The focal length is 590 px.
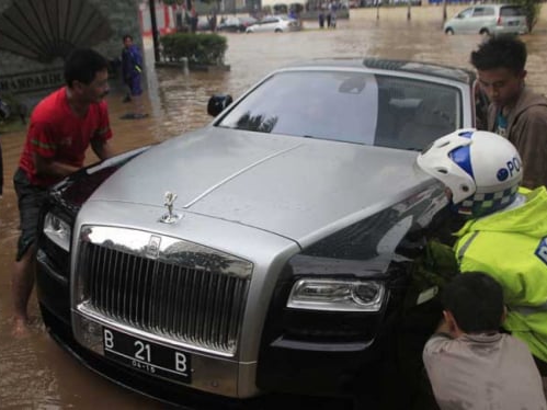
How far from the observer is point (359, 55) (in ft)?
71.6

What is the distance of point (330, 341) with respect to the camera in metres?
2.27

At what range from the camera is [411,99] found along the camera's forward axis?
387 centimetres

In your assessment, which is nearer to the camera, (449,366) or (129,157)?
(449,366)

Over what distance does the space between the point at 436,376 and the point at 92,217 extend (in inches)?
62.2

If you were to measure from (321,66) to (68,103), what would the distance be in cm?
183

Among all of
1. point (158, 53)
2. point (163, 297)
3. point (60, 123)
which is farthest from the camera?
point (158, 53)

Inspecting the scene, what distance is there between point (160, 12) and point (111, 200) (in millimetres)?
50242

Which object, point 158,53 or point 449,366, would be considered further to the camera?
point 158,53

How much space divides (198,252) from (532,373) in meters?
1.28

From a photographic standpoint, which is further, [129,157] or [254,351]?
[129,157]

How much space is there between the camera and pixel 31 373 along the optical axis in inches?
128

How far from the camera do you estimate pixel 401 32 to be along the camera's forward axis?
1326 inches

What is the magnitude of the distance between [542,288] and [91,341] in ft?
6.18

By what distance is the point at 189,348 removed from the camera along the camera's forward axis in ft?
7.77

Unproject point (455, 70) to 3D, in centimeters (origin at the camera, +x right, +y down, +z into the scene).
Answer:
(137, -101, 442)

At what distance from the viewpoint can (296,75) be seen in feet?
14.3

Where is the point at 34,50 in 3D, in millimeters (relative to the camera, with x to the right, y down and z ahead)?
(-4550, -2933, 11270)

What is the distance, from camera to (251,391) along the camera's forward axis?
2.34m

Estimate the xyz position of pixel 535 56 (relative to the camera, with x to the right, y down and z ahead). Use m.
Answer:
(8.81, -4.99, 19.73)

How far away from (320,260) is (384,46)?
80.5ft

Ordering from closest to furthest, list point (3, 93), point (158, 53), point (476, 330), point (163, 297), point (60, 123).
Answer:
point (476, 330) < point (163, 297) < point (60, 123) < point (3, 93) < point (158, 53)

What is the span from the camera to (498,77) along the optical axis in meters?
3.35
